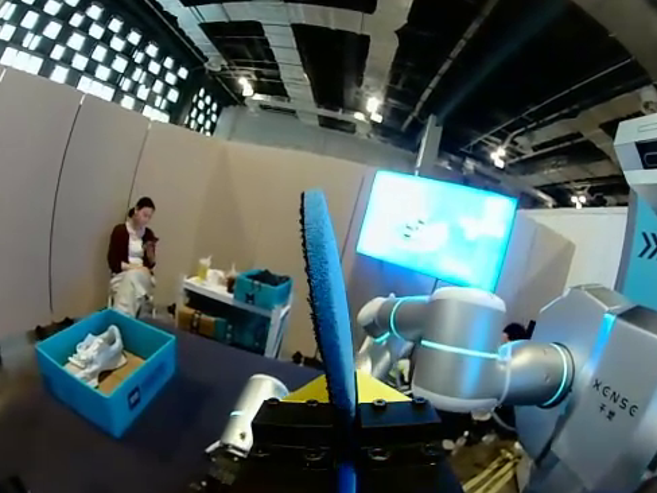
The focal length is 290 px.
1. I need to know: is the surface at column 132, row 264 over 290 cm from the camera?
No
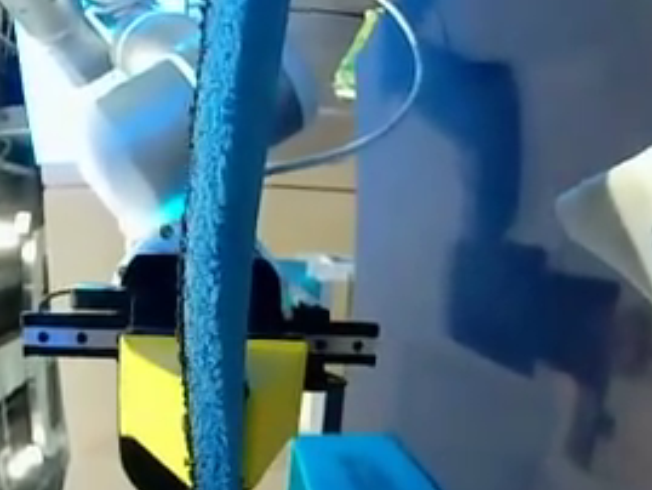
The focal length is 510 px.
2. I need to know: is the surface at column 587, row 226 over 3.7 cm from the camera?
Yes
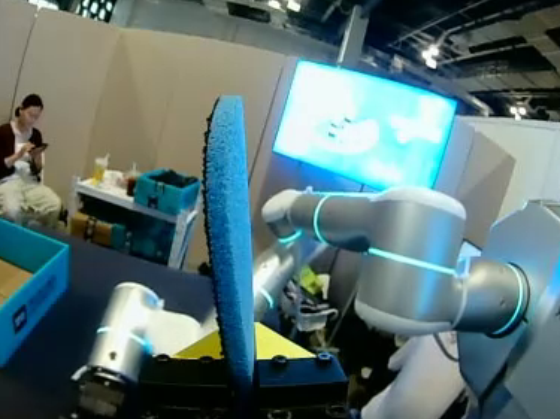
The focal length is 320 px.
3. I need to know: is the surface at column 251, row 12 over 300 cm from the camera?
Yes
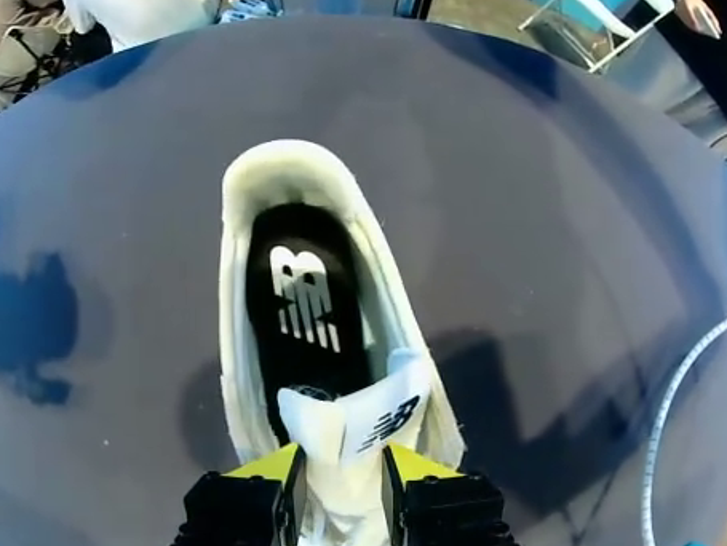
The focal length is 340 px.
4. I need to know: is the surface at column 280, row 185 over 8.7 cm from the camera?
Yes
